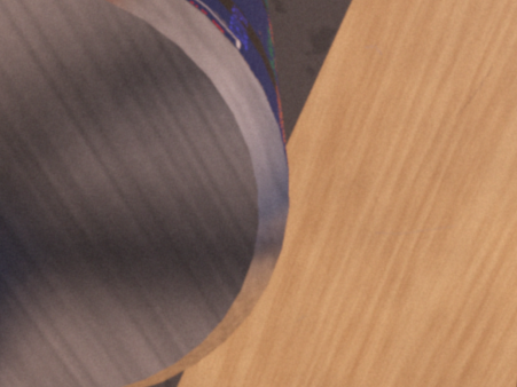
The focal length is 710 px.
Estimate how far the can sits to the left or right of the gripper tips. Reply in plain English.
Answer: 2.1 cm to the left or so.
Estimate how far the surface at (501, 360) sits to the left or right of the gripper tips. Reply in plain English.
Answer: 8.5 cm to the right or so.
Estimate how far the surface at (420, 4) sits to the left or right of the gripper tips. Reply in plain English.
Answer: 4.6 cm to the right or so.
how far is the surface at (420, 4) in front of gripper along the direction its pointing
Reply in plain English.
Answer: About 9.7 cm.
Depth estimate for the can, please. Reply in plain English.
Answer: I'd say 8.7 cm.
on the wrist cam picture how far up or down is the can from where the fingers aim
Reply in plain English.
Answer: It's 5.4 cm up.
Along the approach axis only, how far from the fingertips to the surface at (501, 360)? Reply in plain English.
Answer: Approximately 10.0 cm.
